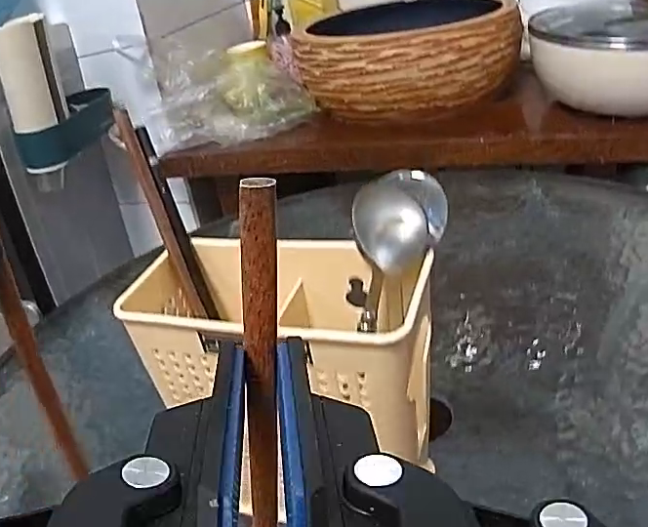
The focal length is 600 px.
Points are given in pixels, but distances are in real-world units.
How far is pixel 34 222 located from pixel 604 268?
82.1 cm

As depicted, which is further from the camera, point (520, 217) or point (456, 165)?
point (456, 165)

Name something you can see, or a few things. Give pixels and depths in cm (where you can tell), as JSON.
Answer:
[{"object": "cream utensil caddy", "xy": [363, 326]}, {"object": "steel ladle", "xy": [397, 228], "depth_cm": 27.0}]

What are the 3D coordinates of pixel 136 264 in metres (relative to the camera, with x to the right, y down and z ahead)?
(-0.206, 0.004, 0.639)

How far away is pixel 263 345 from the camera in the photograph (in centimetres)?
11.9

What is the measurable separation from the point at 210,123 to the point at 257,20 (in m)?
0.352

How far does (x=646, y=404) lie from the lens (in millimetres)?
354

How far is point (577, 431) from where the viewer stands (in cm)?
35.1

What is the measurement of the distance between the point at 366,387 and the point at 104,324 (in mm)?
377

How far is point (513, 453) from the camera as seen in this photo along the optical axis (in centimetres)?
35.0

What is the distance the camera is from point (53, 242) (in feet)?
3.081

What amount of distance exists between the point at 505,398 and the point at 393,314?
15.7cm

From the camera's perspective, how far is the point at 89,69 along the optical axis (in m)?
0.959

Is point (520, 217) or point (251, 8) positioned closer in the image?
point (520, 217)

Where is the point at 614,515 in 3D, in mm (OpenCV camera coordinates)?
(167, 146, 292)

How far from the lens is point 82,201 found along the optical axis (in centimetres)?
100.1

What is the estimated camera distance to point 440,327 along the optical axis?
47.2 centimetres

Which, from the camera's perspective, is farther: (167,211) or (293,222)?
(293,222)
